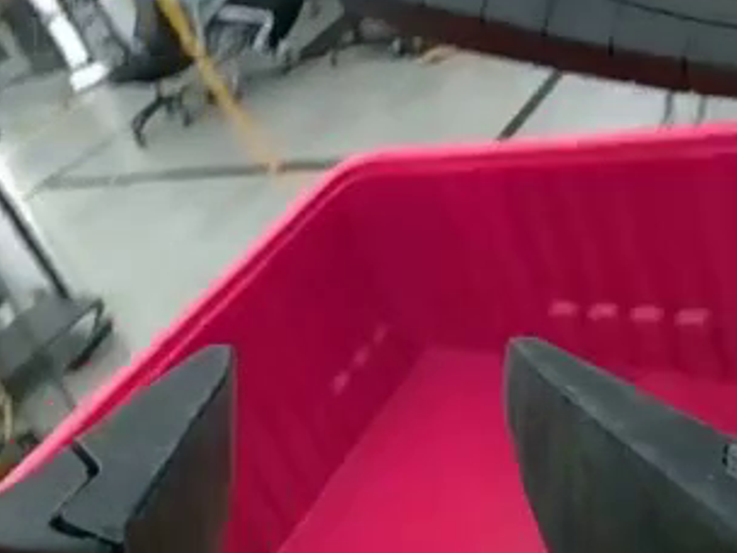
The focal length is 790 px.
camera to point <187, 180> distance pls
Measure in centimetres. Use a full sentence.

Measured from the camera, point <187, 180> is 402cm away.

Where along the depth axis is point <413, 386>, counting from the camera in centimetres? Use a full sentence.

The photo places point <413, 386> at a depth of 71cm.

Tell me the distance between the camera and point <255, 83>. Measure in centimetres. Use a full sentence.

Point <255, 83> appears at a camera distance of 496cm.

Tell me which of point <551, 86> and point <214, 411> sits nearer to the lens. Use a full sentence.

Between point <551, 86> and point <214, 411>, the one more in the foreground is point <214, 411>.

Can you tell me whether point <161, 180> or point <321, 25> is closer to the camera? Use a full sentence.

Looking at point <161, 180> and point <321, 25>, the camera sits closer to point <161, 180>.

